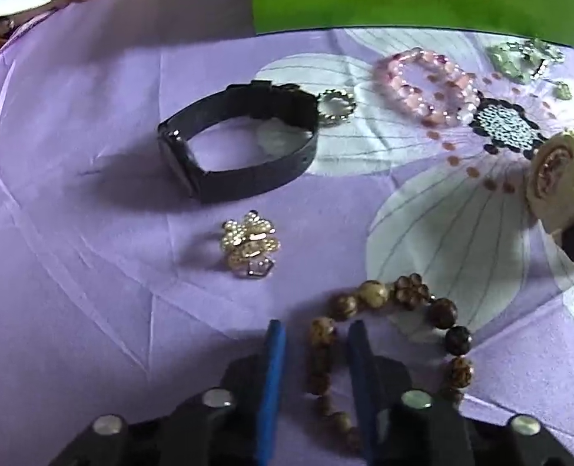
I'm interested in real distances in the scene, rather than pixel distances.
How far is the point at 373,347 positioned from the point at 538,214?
0.100 metres

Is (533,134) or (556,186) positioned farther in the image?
(533,134)

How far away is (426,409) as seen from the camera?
2.76 inches

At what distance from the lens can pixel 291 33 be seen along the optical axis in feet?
0.688

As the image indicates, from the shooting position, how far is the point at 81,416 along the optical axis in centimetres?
11.7

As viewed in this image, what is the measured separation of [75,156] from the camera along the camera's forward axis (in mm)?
176

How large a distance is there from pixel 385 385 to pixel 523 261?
0.098 metres

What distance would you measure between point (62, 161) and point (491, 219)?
0.739 feet

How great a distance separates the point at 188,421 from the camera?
7.0 cm

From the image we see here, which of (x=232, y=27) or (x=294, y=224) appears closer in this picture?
(x=294, y=224)

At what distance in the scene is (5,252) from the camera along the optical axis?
153 millimetres

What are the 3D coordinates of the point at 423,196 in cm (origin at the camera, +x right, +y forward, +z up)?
(6.0, 15.1, 1.6)

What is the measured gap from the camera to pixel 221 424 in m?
0.073

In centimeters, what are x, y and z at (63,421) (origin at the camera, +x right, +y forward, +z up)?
(-9.6, 11.6, -7.8)

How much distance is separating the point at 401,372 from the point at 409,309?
0.045m

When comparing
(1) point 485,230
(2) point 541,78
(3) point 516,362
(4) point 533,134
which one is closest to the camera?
(3) point 516,362

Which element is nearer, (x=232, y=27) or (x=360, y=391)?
(x=360, y=391)

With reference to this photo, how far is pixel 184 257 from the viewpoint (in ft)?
0.476

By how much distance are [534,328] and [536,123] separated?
123mm

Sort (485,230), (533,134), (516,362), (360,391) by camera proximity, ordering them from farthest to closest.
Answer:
1. (533,134)
2. (485,230)
3. (516,362)
4. (360,391)

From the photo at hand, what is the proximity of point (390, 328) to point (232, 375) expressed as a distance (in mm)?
64

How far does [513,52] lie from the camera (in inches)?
7.83

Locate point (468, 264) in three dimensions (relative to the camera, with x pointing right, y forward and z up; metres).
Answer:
(0.075, 0.136, -0.013)
